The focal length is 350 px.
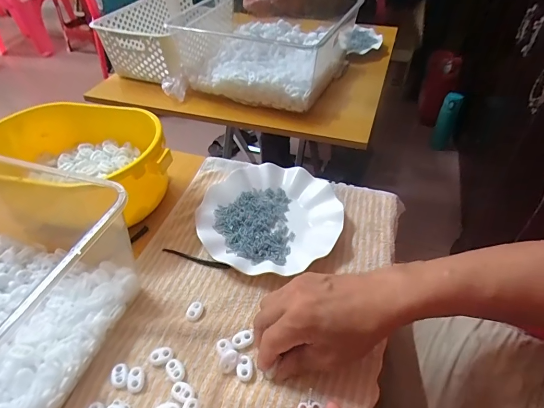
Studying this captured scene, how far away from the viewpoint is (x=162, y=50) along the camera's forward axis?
0.681 meters

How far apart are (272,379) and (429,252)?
928mm

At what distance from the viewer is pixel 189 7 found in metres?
0.888

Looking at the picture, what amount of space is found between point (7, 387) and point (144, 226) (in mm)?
214

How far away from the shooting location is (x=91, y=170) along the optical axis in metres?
0.472

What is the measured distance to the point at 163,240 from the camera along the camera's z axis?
45.1 cm

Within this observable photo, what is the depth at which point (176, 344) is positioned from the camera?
352mm

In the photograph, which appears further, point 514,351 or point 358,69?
point 358,69

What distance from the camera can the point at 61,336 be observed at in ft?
1.084

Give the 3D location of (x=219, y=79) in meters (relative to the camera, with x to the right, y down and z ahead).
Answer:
(-0.099, -0.236, 0.659)

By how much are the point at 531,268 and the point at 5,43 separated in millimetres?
2921

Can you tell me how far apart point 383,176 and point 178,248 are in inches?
47.73

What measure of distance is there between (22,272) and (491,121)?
1.525 meters

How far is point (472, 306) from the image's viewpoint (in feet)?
1.038

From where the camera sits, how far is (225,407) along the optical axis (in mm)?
309

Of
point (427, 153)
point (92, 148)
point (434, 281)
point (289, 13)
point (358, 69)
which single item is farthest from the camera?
point (427, 153)

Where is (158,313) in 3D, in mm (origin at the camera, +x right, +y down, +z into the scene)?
(-123, 118, 375)

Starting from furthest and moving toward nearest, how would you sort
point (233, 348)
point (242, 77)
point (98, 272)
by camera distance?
point (242, 77), point (98, 272), point (233, 348)

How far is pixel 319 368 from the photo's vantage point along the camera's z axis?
0.303m

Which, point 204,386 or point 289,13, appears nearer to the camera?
point 204,386

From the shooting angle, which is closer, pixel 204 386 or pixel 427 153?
pixel 204 386

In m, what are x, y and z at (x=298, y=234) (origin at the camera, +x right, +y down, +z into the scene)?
(0.034, 0.039, 0.443)

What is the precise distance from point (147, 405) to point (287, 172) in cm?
33.0
